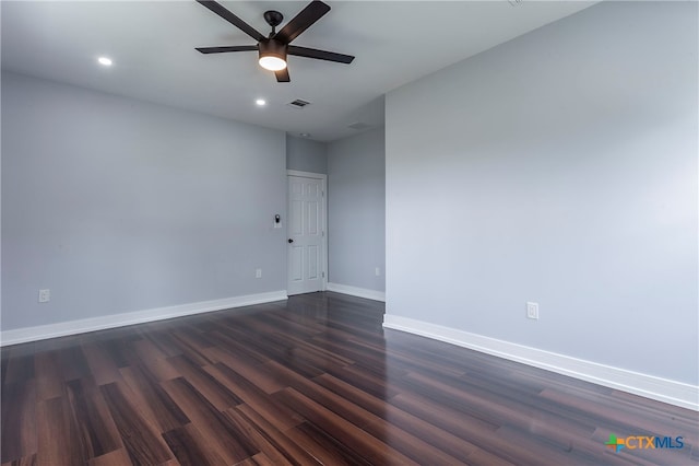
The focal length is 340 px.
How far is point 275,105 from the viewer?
4.26m

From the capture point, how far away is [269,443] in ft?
5.71

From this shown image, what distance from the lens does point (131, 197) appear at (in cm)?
401

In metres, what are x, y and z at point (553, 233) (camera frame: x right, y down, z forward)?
(1.59, 0.00, 2.63)

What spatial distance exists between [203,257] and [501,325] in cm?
372

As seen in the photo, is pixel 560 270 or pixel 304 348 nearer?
pixel 560 270

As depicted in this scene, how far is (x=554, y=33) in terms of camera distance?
260 centimetres

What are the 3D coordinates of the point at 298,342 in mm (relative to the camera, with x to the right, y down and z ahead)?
(-493, 1066, 3273)

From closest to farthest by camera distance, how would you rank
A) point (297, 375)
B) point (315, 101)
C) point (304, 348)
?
1. point (297, 375)
2. point (304, 348)
3. point (315, 101)

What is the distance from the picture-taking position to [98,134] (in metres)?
3.80

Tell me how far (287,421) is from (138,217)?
3308mm

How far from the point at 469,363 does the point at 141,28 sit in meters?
3.71

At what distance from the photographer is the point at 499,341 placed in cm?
292

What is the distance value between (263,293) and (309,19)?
3.94 meters

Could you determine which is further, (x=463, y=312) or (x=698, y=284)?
(x=463, y=312)

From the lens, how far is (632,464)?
1.59 metres

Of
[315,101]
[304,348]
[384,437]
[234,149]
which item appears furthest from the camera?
[234,149]

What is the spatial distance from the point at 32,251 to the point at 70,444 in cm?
259

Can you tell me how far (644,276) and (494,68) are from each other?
200 centimetres

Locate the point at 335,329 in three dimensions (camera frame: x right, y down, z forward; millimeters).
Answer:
(-150, 1063, 3707)

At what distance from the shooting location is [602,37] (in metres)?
2.39

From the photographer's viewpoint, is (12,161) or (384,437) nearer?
(384,437)

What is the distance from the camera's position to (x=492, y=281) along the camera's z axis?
9.78 ft
